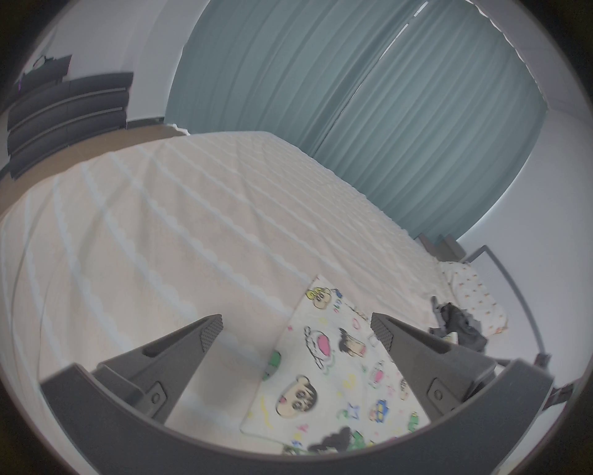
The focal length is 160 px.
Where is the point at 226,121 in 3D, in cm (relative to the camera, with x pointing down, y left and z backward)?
(-102.0, 61.5, -116.3)

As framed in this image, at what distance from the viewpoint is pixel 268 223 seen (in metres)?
0.321

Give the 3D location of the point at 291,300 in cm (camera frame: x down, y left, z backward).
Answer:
(9.5, 0.7, -22.9)

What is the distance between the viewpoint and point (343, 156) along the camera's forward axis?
3.744 feet

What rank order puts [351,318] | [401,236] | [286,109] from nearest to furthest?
[351,318] → [401,236] → [286,109]

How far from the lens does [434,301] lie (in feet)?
1.582

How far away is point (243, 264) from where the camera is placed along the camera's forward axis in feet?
0.754

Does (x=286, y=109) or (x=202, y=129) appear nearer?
(x=286, y=109)

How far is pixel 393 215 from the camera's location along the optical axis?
4.262 ft

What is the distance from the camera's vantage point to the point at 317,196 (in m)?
0.548

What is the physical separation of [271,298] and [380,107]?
1.365 m

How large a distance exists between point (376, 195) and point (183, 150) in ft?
4.396

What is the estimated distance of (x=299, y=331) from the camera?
199 millimetres

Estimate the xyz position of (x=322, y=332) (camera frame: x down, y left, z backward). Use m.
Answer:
(0.141, -0.040, -0.214)

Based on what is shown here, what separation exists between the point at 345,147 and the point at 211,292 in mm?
1283

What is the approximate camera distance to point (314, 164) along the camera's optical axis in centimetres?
88.4

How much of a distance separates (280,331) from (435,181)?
157.9 centimetres

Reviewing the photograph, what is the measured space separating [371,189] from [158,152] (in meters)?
1.363

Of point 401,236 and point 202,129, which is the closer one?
point 401,236

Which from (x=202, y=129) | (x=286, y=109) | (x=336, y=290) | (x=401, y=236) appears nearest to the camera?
(x=336, y=290)

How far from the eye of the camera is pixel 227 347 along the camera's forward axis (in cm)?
14.6

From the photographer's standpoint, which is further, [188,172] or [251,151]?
[251,151]

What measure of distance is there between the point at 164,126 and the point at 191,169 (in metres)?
1.859
